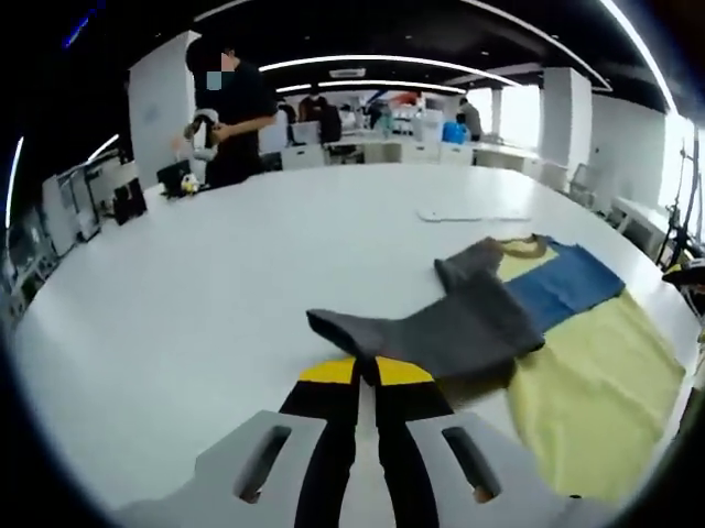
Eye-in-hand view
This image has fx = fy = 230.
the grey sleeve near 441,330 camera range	0.203m
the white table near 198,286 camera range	0.295m
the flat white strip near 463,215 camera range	0.459m
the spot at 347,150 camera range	4.429m
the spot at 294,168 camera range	2.149m
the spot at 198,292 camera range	0.285m
